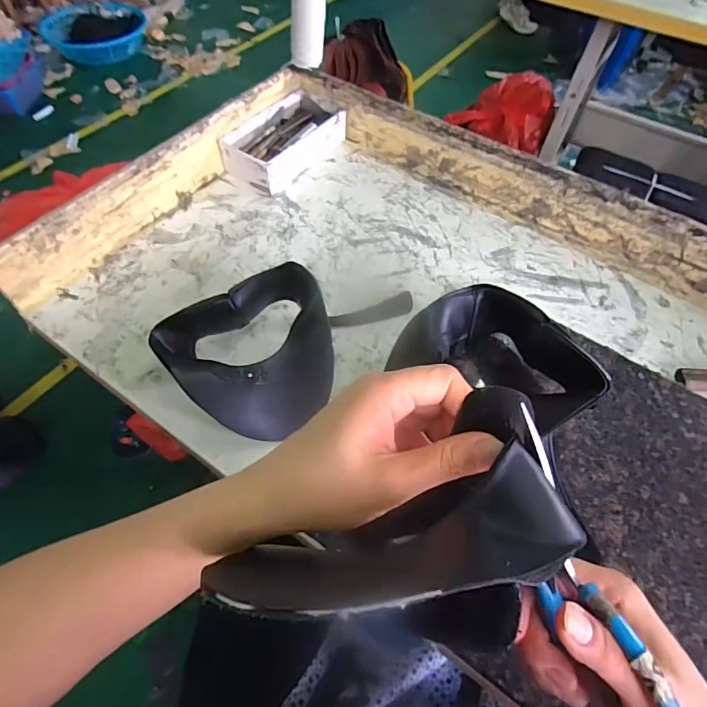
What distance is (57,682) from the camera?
0.753 feet

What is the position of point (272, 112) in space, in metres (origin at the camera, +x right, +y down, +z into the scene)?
(-0.133, -0.397, 0.742)

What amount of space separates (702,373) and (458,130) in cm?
44.9

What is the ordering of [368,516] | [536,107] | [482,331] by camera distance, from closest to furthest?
[368,516]
[482,331]
[536,107]

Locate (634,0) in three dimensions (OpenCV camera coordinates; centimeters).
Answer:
(88.3, -110.9, 141.6)

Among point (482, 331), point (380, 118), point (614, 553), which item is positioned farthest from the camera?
point (380, 118)

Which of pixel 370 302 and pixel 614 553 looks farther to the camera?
pixel 370 302

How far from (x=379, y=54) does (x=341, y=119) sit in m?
1.469

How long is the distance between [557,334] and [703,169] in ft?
6.427

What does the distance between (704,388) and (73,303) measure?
74.8 cm

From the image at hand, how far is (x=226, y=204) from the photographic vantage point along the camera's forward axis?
67.7 cm

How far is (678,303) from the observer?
1.944 feet

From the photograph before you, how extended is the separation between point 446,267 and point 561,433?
265mm

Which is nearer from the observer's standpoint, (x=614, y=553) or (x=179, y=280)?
(x=614, y=553)

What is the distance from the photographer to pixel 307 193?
0.693 meters

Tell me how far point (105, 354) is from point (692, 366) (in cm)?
68.8

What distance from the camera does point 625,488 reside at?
16.73 inches

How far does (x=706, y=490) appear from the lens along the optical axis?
42.9cm

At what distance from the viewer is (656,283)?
61.1 cm

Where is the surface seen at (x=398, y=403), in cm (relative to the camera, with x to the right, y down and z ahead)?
(2.2, 2.4, 21.9)

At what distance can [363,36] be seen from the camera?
1871mm

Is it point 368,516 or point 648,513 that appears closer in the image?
point 368,516

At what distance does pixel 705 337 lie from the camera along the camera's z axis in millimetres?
560
